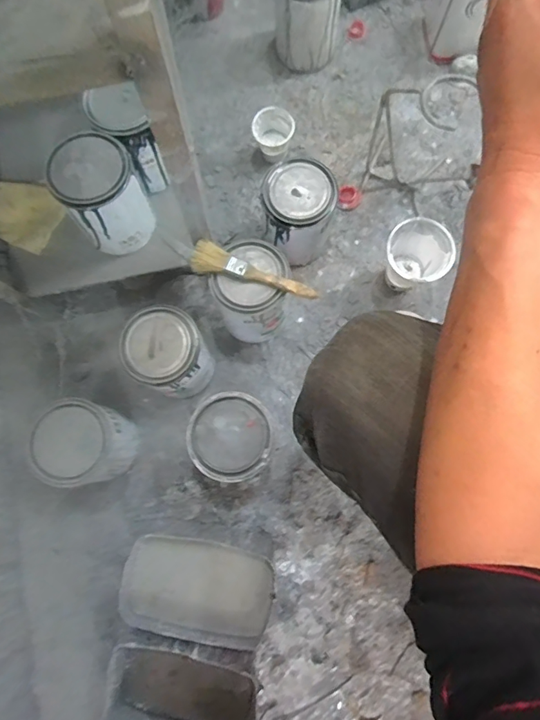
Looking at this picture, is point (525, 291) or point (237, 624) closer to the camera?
point (525, 291)

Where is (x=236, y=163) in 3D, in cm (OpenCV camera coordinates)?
(-5.9, -34.0, 78.2)

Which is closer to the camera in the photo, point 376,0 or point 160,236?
point 160,236

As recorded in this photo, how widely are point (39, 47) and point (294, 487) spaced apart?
582 mm

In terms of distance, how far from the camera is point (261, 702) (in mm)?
619

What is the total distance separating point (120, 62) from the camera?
0.325 meters

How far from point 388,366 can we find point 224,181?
1.839ft

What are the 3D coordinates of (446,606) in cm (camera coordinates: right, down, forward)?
(9.5, 13.4, 24.4)

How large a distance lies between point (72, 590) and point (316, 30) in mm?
954

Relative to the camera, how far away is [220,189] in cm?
77.1

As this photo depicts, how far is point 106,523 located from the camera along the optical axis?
26.69 inches

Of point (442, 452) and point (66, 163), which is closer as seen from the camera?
point (442, 452)

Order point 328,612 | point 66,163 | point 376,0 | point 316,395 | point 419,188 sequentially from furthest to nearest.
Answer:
point 376,0, point 419,188, point 328,612, point 66,163, point 316,395

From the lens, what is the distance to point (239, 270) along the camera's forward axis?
1.910 feet

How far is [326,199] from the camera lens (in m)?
0.614

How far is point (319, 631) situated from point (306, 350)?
1.338 ft

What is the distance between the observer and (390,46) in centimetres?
83.4

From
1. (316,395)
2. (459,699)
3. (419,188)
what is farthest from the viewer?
(419,188)

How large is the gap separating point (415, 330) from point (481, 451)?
136 millimetres

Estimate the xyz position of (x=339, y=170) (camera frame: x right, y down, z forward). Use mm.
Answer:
(120, -327, 779)

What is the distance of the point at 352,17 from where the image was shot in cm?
84.0

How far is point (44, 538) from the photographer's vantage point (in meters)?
0.662

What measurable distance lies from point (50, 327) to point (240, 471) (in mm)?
382
